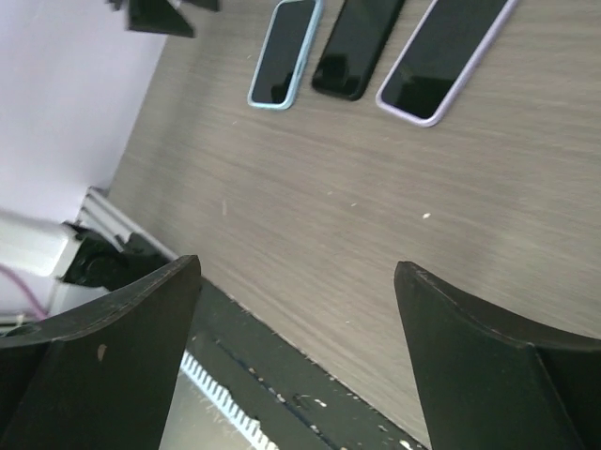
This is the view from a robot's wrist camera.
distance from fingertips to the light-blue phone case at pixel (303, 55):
395 mm
